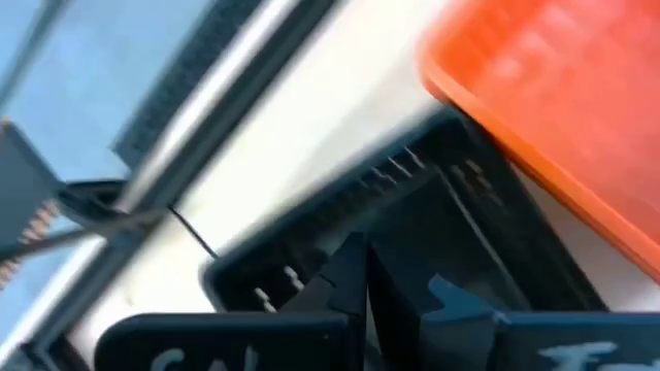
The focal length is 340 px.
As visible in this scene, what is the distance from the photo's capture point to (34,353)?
292 millimetres

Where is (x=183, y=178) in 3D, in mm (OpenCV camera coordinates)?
(-112, -8, 249)

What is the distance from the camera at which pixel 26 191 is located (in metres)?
1.59

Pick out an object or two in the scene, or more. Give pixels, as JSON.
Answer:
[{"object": "orange baskets", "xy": [558, 93]}]

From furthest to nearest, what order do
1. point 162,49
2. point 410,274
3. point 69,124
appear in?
point 69,124 > point 162,49 > point 410,274

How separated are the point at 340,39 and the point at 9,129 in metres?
2.07

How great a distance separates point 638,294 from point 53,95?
1.99 meters

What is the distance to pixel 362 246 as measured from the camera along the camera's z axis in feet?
0.30

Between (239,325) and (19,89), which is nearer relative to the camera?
(239,325)

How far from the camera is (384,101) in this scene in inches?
8.09

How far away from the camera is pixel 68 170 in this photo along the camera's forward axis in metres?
1.50

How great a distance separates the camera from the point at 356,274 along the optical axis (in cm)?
7.5

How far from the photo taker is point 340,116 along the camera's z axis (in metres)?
0.21

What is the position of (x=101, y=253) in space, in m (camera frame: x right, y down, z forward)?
(-0.187, 0.052, 0.267)

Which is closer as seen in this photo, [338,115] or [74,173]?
[338,115]

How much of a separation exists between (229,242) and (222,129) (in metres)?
0.08

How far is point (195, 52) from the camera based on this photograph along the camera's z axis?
0.57 m
